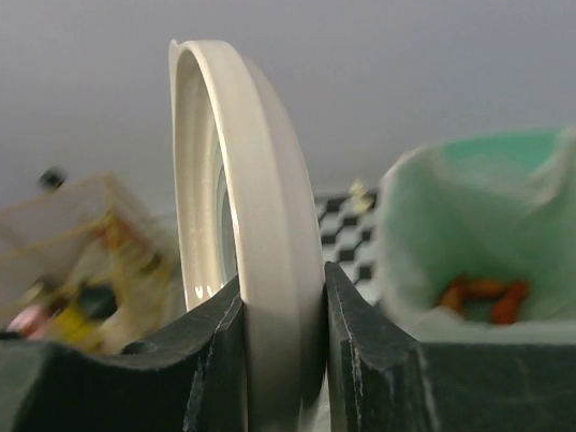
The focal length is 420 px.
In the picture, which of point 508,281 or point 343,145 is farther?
point 343,145

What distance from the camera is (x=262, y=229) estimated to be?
10.4 centimetres

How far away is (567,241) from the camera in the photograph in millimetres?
433

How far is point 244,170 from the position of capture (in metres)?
0.11

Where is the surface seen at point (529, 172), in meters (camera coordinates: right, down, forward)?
(0.249, -0.045, 0.420)

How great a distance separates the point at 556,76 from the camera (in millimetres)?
522

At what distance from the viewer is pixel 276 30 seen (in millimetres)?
560

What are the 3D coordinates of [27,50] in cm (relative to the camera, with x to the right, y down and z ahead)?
(-40.9, -25.9, 67.8)

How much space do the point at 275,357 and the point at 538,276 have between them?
1.650 ft

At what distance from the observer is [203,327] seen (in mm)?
88

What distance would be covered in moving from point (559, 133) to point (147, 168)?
71.3 centimetres

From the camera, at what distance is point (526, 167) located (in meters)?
0.42

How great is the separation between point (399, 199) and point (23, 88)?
2.252 ft

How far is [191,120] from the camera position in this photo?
0.23 meters

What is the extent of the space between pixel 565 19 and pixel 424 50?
16.0cm

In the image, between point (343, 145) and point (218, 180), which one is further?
point (343, 145)

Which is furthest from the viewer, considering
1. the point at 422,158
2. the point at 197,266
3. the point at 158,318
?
the point at 158,318

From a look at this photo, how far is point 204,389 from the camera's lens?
67mm

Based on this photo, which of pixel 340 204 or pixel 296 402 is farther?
pixel 340 204

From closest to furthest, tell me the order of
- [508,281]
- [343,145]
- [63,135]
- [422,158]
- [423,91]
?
[422,158] → [508,281] → [423,91] → [343,145] → [63,135]

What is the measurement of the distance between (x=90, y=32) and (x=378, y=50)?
0.42m

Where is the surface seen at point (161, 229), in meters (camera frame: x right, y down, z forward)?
(-0.246, 0.027, 0.833)

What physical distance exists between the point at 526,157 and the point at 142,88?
1.866 feet
